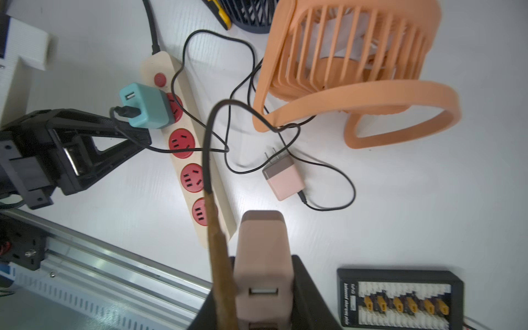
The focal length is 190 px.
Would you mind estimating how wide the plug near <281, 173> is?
My estimate is 1.6 inches.
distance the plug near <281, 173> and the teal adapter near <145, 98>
That's roughly 6.8 inches.
